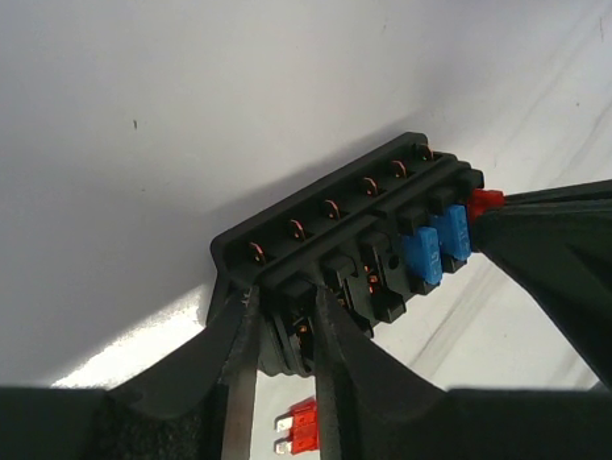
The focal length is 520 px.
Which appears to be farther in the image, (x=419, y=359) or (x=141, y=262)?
(x=419, y=359)

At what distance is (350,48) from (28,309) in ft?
0.419

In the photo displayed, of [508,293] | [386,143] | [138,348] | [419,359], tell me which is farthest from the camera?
[508,293]

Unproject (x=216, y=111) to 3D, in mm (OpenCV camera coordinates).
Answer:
(-26, -35, 150)

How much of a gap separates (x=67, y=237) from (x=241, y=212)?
0.171 ft

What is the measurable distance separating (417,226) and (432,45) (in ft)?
0.257

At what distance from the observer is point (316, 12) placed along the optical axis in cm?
16.4

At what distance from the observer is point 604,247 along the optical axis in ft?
0.456

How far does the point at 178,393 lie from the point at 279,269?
0.249 feet

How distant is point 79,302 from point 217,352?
5.9 centimetres

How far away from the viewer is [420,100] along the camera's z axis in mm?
201

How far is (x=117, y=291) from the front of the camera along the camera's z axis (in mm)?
141

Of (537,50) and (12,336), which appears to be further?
(537,50)

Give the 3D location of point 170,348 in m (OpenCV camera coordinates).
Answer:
(-0.041, 0.036, 0.155)

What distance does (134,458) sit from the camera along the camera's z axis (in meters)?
0.047

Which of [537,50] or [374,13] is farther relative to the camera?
[537,50]

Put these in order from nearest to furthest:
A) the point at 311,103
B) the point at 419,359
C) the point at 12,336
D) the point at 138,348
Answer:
the point at 12,336 < the point at 138,348 < the point at 311,103 < the point at 419,359

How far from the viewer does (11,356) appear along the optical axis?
0.127 m

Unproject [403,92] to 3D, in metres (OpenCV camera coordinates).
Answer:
(0.036, -0.051, 0.195)

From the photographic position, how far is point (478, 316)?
25.7cm

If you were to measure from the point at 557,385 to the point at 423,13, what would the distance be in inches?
9.95

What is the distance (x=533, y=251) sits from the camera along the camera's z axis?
0.523 ft

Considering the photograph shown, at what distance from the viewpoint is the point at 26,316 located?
0.128 metres
